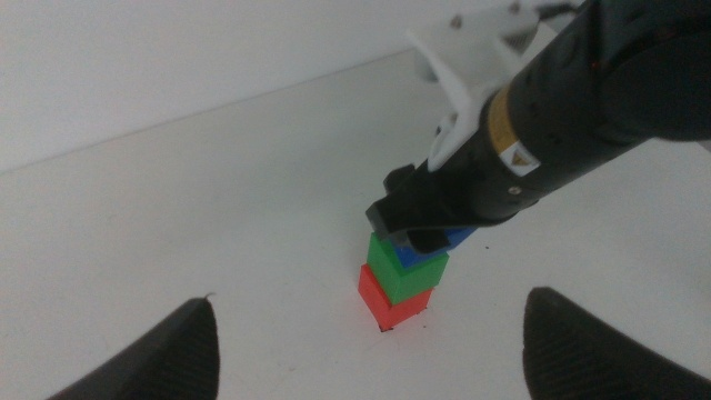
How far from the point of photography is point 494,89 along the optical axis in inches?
9.39

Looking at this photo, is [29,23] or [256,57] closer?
[29,23]

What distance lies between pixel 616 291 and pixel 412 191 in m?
0.360

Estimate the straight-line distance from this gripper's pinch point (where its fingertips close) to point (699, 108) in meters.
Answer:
0.124

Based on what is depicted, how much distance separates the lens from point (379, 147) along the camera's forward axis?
653 millimetres

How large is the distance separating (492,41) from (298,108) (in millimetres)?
456

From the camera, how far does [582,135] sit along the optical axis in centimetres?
18.9

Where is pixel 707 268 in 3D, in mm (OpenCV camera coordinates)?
(393, 76, 563)

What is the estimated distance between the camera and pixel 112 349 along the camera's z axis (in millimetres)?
465

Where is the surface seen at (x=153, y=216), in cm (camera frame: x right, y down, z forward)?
(-22.4, 1.8, 56.2)

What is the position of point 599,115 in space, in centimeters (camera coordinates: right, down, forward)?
(8.5, -3.0, 17.7)

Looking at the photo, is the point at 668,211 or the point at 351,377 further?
the point at 668,211

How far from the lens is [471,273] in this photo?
1.765ft

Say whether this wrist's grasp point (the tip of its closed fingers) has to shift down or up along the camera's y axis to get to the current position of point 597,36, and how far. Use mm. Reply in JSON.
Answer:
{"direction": "up", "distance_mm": 84}

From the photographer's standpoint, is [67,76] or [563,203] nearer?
[67,76]

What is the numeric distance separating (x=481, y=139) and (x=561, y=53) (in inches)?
2.50

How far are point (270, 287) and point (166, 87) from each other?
0.291 meters

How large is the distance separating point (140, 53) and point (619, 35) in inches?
21.30

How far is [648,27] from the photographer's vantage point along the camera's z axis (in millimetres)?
149

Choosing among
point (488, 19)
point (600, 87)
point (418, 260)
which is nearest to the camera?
point (600, 87)

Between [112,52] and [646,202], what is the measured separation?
64.2 centimetres

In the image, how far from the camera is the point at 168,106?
0.644 metres

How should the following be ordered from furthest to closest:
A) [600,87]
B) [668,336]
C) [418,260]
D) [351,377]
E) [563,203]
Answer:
[563,203] → [668,336] → [351,377] → [418,260] → [600,87]

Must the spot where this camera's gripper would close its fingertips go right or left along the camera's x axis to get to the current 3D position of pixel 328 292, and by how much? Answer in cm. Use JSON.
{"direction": "left", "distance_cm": 3.2}

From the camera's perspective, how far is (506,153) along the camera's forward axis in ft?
0.735

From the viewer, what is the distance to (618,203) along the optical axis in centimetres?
60.9

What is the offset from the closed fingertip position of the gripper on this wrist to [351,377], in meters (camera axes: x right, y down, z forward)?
(-0.007, 0.132, 0.344)
